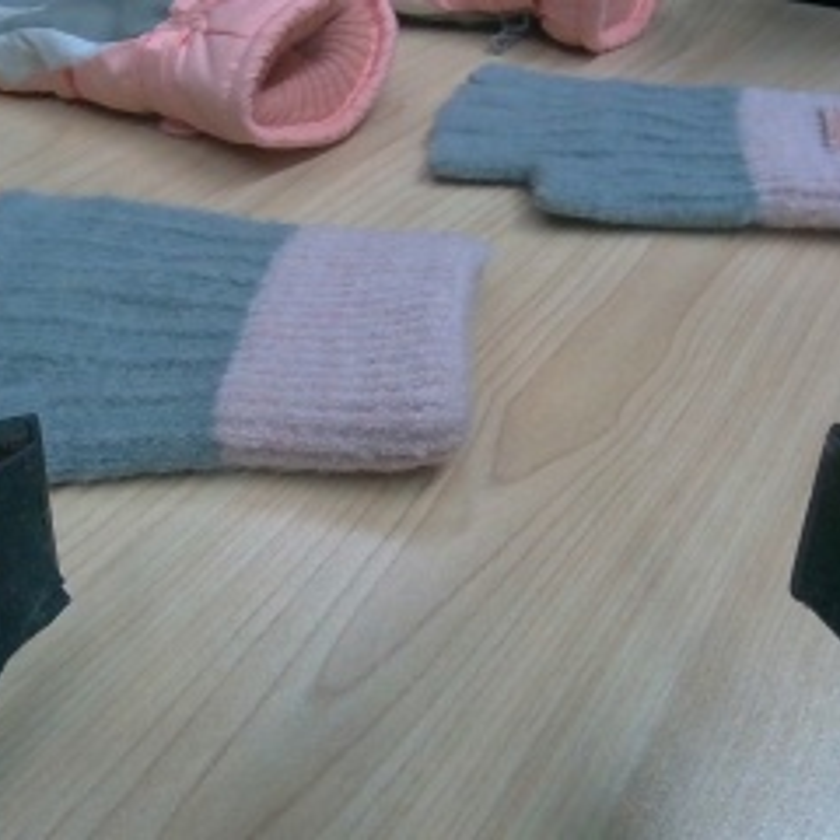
If someone looks at a mirrored copy of this photo, which side, right or left, should they search for the knit glove located at (211,341)?
right

If the knit glove located at (211,341) were slid sideways to the nearer side edge of the photo, which edge would it reach, right or left?
left

